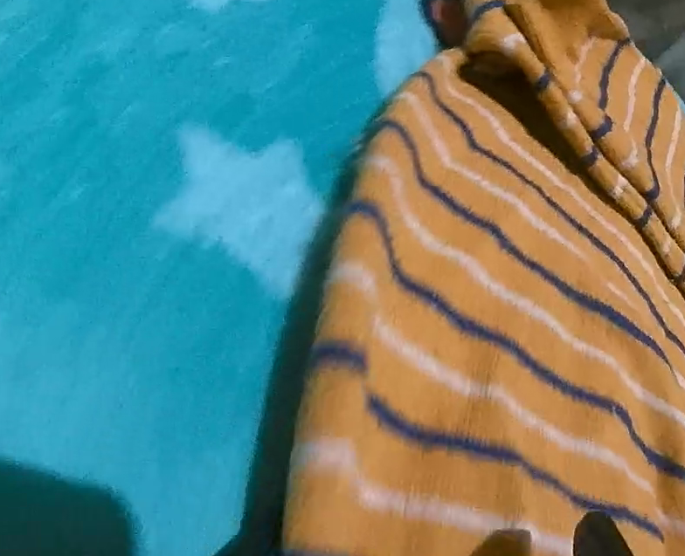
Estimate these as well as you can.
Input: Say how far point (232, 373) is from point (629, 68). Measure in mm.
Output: 272 mm
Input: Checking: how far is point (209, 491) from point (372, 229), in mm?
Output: 69 mm
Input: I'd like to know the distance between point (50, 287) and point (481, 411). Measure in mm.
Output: 108 mm
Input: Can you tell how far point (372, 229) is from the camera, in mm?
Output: 128 mm
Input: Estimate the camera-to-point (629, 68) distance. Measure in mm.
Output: 259 mm
